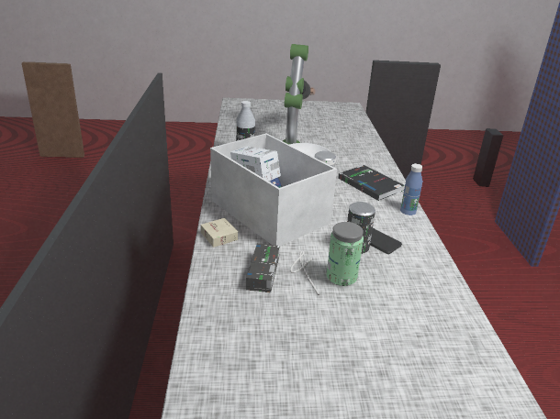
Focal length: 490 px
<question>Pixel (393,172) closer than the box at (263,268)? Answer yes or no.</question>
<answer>no</answer>
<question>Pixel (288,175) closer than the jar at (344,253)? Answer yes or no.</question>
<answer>no</answer>
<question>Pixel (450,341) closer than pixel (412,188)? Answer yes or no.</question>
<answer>yes</answer>
